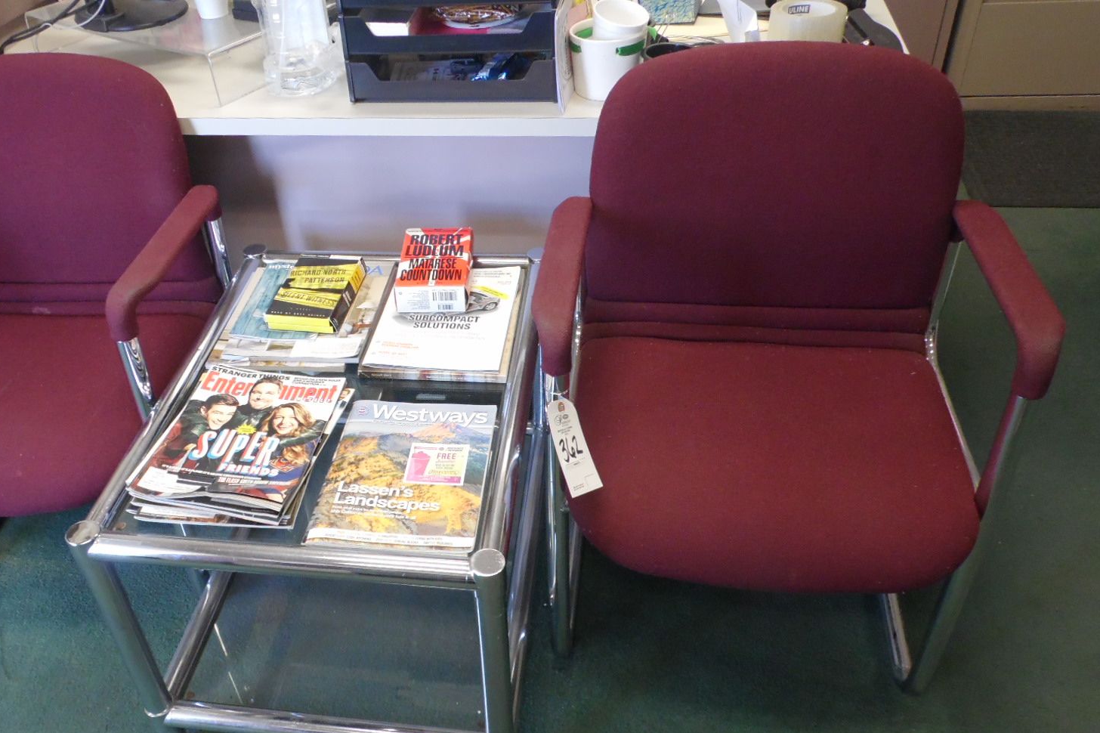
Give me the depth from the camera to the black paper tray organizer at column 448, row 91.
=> The black paper tray organizer at column 448, row 91 sits about 175.2 centimetres away.
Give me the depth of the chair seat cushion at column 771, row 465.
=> The chair seat cushion at column 771, row 465 sits about 145.6 centimetres away.
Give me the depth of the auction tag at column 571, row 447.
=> The auction tag at column 571, row 447 sits about 144.5 centimetres away.
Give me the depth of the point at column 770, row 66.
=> The point at column 770, row 66 sits about 151.1 centimetres away.
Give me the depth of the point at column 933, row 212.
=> The point at column 933, row 212 sits about 153.6 centimetres away.
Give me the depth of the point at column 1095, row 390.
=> The point at column 1095, row 390 sits about 216.0 centimetres away.
